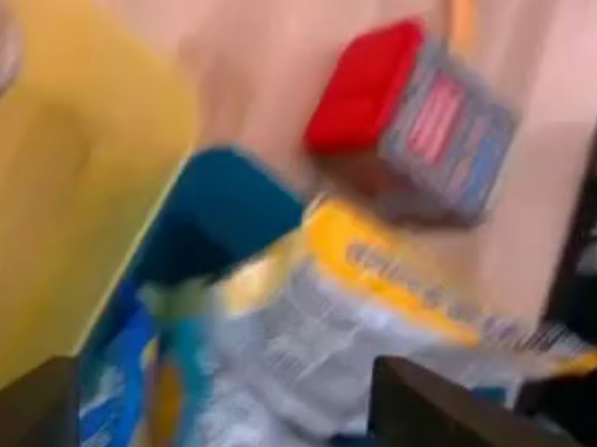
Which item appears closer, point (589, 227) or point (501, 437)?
point (501, 437)

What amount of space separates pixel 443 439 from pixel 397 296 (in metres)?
0.14

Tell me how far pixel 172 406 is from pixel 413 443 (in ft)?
0.55

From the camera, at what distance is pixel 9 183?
25.6 centimetres

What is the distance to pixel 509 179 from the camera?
0.43m

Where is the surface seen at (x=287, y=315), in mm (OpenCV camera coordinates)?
(-4, 29, 223)

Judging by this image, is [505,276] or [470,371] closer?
[470,371]

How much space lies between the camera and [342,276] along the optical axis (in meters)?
0.22

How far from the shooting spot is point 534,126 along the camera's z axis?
1.469ft

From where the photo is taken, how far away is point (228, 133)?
1.044ft

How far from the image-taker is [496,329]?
0.812 feet

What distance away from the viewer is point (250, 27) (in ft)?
1.07

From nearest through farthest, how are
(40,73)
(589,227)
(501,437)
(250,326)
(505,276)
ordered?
(501,437) → (250,326) → (40,73) → (505,276) → (589,227)

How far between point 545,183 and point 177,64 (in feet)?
0.82

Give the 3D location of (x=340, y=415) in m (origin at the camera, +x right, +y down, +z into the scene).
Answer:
(0.013, 0.066, 0.249)

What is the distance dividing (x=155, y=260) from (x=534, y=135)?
10.18 inches

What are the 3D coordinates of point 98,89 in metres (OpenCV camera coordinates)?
(-0.075, -0.051, 0.262)

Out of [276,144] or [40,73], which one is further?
[276,144]

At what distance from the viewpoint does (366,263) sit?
223 millimetres

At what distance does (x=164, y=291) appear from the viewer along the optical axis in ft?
0.94

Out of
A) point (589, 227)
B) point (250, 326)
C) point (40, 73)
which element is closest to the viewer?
point (250, 326)

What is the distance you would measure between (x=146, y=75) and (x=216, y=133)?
0.08 meters

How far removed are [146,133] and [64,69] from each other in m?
0.05
